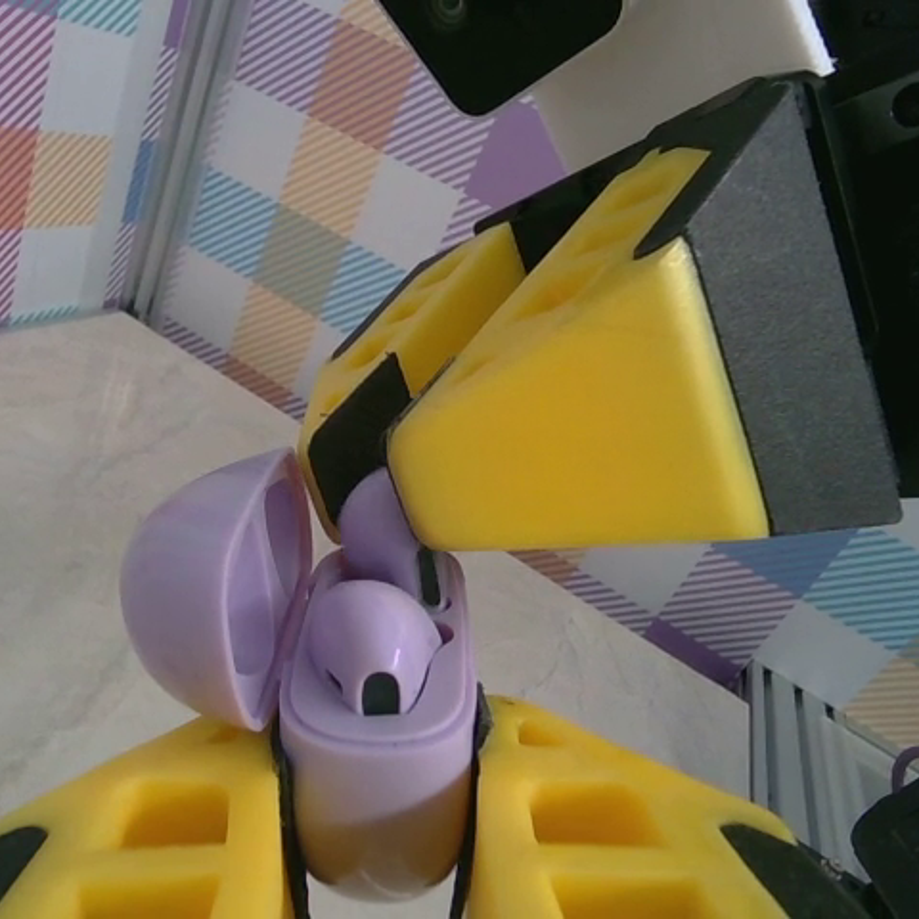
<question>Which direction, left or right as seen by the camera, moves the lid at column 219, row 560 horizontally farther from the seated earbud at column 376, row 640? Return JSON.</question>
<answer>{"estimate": "left"}</answer>
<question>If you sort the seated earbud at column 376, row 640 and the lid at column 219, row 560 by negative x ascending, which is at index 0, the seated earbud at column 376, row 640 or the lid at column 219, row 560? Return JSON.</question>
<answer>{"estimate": "the seated earbud"}</answer>
